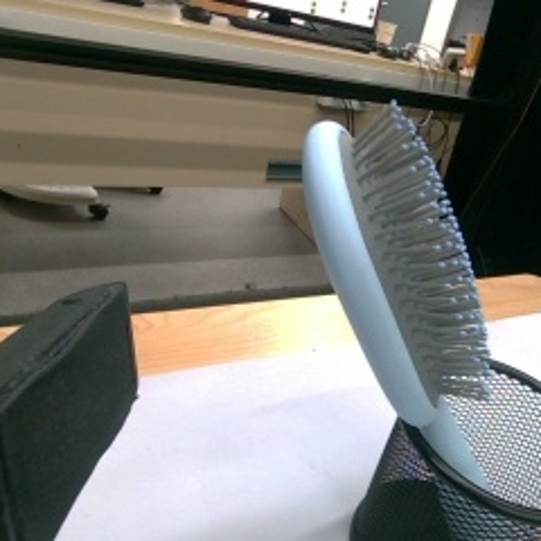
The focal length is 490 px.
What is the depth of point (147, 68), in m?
0.885
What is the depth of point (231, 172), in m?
1.441
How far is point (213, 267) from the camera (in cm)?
167.4
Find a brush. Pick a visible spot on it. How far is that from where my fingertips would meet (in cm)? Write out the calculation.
Where the fingertips would meet: at (353, 302), depth ≈ 11.4 cm
Brush: at (388, 237), depth ≈ 14.5 cm
Ahead = object depth − fingertip depth = 14.5 − 11.4 = 3.1 cm
Right of the fingertips ≈ 1.3 cm
Down from the fingertips ≈ -1.7 cm
Distance = √(ahead² + right² + down²) = √(3.1² + 1.3² + (-1.7)²) = 3.8 cm
